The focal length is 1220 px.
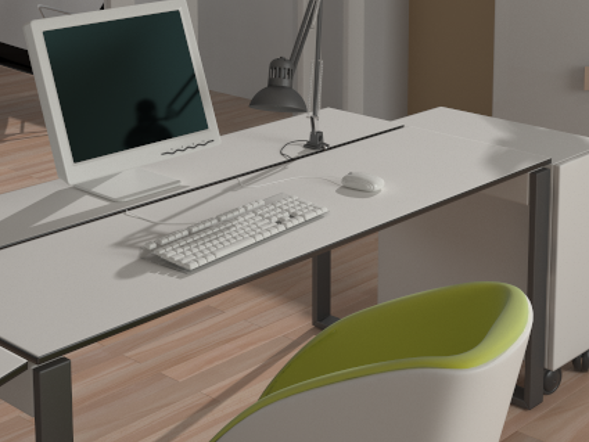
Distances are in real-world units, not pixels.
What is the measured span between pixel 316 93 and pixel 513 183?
0.57 meters

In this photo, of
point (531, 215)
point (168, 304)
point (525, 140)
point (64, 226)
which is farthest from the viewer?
point (525, 140)

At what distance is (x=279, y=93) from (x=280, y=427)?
104 centimetres

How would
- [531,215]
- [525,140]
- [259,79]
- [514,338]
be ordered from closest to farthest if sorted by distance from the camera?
1. [514,338]
2. [531,215]
3. [525,140]
4. [259,79]

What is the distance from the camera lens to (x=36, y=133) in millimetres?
6107

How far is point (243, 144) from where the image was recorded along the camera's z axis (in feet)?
11.0

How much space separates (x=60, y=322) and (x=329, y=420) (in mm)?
584

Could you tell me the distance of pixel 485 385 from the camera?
6.18 feet

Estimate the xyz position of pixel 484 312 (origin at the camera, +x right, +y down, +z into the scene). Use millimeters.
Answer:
(327, 154, 2154)

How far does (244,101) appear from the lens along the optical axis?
5.29 meters

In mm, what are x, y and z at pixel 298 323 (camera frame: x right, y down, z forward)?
(14, 314, 3965)

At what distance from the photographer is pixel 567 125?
4.93 meters

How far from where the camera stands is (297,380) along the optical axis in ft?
7.71

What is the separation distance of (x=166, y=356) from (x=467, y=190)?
121 cm

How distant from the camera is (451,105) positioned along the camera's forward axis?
19.0 feet

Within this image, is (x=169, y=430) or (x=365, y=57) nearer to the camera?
(x=169, y=430)

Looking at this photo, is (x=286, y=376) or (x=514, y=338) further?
(x=286, y=376)

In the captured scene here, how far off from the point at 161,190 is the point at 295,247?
1.63ft

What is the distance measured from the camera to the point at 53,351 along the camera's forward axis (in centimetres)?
216

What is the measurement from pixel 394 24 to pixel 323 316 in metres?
2.24

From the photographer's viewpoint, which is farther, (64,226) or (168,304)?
(64,226)

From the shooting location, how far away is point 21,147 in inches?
231

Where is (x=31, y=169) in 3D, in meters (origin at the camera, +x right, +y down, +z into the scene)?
(-1.18, -0.23, 5.54)
